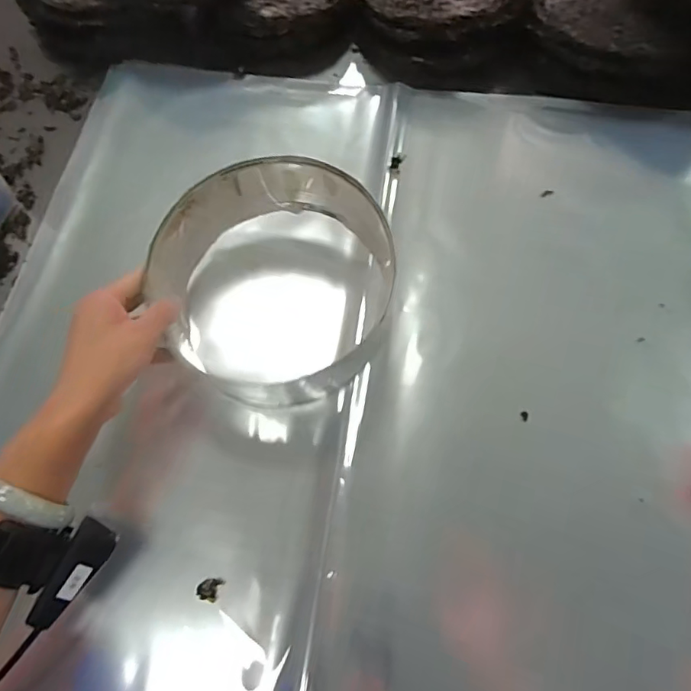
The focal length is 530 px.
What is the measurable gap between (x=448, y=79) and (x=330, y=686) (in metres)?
0.640

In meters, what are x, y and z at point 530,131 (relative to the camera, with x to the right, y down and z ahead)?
(0.214, -0.254, 0.638)

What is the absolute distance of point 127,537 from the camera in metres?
0.465

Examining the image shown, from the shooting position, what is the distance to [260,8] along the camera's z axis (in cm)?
59.6

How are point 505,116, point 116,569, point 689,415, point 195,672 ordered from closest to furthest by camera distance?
point 195,672 → point 116,569 → point 689,415 → point 505,116

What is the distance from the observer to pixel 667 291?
554mm

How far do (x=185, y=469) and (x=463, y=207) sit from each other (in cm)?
39.9

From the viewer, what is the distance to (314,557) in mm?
434

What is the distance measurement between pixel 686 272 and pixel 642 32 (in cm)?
26.4

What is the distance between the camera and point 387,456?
1.548ft

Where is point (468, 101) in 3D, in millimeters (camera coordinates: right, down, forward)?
(145, -297, 647)

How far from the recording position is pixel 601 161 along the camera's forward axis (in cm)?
62.0

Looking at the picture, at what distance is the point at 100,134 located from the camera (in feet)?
1.947

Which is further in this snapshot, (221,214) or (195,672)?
(221,214)

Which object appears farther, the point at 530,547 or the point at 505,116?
the point at 505,116

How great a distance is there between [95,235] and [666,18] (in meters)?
0.640

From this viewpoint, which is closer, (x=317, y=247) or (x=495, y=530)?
(x=495, y=530)

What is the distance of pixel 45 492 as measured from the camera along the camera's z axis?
334 mm

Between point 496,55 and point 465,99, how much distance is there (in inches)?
2.21

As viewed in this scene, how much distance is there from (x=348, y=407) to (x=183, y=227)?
21.9 cm

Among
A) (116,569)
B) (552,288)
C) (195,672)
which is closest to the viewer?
(195,672)

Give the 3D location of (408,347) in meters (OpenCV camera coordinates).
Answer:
(0.055, 0.000, 0.501)

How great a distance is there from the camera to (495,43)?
0.617 metres
